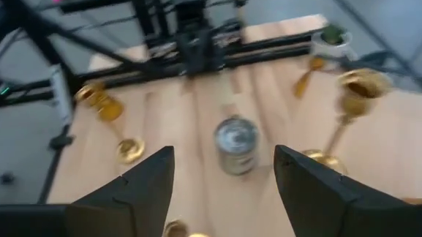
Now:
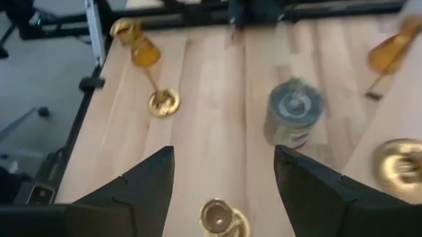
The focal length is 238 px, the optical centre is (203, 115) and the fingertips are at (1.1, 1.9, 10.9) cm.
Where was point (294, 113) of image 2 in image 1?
[236, 143]
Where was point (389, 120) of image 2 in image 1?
[300, 133]
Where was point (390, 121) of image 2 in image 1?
[300, 134]
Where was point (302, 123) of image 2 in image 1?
[244, 150]
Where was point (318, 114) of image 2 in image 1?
[255, 141]
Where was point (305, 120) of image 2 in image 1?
[246, 147]
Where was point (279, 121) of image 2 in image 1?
[225, 151]
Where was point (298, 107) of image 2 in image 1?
[240, 138]
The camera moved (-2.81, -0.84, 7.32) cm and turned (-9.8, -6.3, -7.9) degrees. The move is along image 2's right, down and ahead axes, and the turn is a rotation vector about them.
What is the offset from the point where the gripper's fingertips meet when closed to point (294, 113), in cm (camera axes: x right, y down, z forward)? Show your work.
Same point in image 1: (236, 143)
Lens distortion: small
Without the rotation = (236, 143) rotated by (9.8, 6.3, 7.9) degrees = (261, 109)
Disparity in x = 261 − 294 = -33 px
Pixels from centre = 261 − 203 = 58 px
Depth = (focal length × move right − pixels from centre × move ahead) / disparity = (238 × (-2.81) − 58 × 7.32) / (-33) = (-668.78 − 424.56) / (-33) = -1093.34 / (-33) = 33.1 cm
Right of the camera = (x − centre x) × depth / focal length = (294 − 203) × 33.1 / 238 = 12.7 cm
Down from the camera = (y − centre y) × depth / focal length = (113 − 115) × 33.1 / 238 = -0.3 cm
Offset = (right, down, depth) − fingertips = (12.7, -0.3, 33.1) − (1.1, 1.9, 10.9) = (11.6, -2.2, 22.2) cm
Is that point where the fingertips would close? no
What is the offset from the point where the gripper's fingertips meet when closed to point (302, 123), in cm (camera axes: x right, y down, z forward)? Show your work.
Same point in image 1: (244, 150)
Lens distortion: small
Without the rotation = (244, 150) rotated by (9.8, 6.3, 7.9) degrees = (268, 117)
Disparity in x = 268 − 302 = -34 px
Pixels from centre = 268 − 203 = 65 px
Depth = (focal length × move right − pixels from centre × move ahead) / disparity = (238 × (-2.81) − 65 × 7.32) / (-34) = (-668.78 − 475.8) / (-34) = -1144.58 / (-34) = 33.7 cm
Right of the camera = (x − centre x) × depth / focal length = (302 − 203) × 33.7 / 238 = 14.0 cm
Down from the camera = (y − centre y) × depth / focal length = (123 − 115) × 33.7 / 238 = 1.1 cm
Offset = (right, down, depth) − fingertips = (14.0, 1.1, 33.7) − (1.1, 1.9, 10.9) = (12.9, -0.8, 22.8) cm
Is that point where the fingertips would close? no
